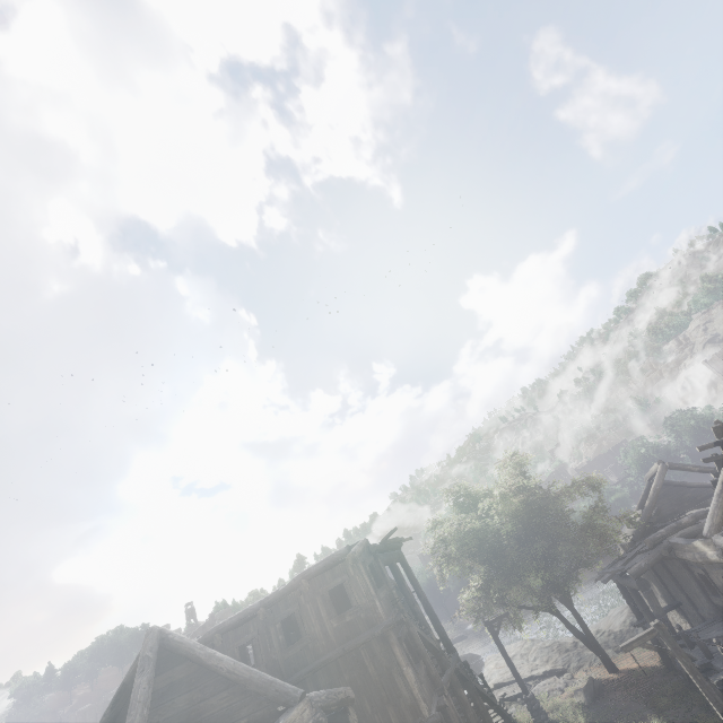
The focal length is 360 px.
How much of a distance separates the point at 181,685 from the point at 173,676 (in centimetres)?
39

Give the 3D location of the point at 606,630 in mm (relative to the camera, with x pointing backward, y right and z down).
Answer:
(-26219, 17739, 19541)

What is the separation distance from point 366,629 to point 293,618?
4.71 metres

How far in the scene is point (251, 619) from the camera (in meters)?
15.0

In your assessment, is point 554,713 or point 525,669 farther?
point 525,669

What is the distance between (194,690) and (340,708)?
424 cm

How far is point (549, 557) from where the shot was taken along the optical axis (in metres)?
24.7

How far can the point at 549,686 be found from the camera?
22766 mm

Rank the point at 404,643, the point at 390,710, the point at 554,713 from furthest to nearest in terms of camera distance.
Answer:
the point at 554,713 > the point at 404,643 > the point at 390,710

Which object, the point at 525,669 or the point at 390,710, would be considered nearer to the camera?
the point at 390,710

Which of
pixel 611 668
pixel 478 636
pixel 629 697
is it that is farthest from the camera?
pixel 478 636

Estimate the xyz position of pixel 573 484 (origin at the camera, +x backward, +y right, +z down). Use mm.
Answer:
(-23000, 13477, 7798)

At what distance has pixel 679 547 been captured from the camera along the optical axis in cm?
1623

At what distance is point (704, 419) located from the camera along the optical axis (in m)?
55.8

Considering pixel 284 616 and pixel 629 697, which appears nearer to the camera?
pixel 284 616

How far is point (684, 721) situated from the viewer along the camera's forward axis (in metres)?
14.9

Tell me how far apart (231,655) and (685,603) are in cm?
2210

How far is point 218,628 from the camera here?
599 inches

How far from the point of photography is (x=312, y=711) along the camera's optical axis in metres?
9.11

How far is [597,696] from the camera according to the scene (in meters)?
19.3

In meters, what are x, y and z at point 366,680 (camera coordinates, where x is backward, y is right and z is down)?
(-12.78, 0.18, 11.28)

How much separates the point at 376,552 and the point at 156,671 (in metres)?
8.87

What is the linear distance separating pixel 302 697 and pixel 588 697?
19.2 m
